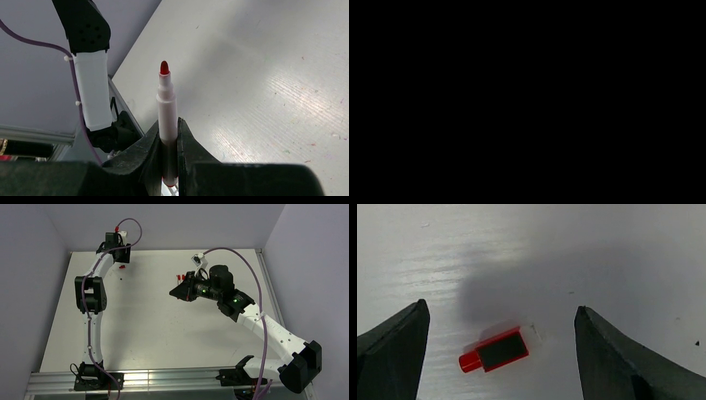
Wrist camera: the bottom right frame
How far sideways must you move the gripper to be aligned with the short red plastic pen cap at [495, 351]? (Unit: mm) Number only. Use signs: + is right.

-4

